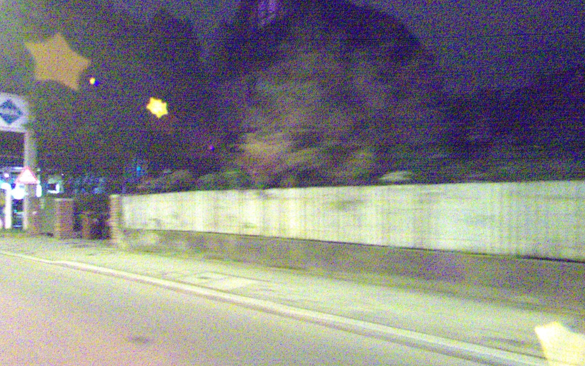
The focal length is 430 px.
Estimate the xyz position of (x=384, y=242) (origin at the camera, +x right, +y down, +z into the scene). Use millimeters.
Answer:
(1466, 921, 6773)

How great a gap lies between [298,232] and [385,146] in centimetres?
249

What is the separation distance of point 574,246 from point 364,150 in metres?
3.86

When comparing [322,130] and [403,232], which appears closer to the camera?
[403,232]

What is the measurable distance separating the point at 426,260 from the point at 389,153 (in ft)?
6.95

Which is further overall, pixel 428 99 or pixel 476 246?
pixel 428 99

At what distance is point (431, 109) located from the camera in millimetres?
8673

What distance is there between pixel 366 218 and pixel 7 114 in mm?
19784

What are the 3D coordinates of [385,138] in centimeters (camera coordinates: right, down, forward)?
(166, -77, 754)

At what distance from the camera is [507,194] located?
5597 millimetres

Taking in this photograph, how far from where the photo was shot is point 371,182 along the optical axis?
713 cm

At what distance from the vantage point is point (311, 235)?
8.23 m

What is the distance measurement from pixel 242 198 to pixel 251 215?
17.2 inches

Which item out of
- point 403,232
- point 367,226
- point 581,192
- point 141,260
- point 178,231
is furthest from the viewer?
point 178,231

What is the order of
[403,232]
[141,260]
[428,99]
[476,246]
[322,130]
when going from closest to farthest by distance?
[476,246], [403,232], [322,130], [428,99], [141,260]

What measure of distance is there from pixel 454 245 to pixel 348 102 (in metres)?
3.20

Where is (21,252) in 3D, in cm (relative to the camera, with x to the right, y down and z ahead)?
(-813, 204, 1290)

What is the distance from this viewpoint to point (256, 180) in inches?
376

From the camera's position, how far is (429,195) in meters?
6.30

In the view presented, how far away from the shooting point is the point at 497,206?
582 cm

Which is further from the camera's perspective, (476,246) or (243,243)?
(243,243)

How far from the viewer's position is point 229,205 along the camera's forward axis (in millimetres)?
9460

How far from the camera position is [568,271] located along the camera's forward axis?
5009mm
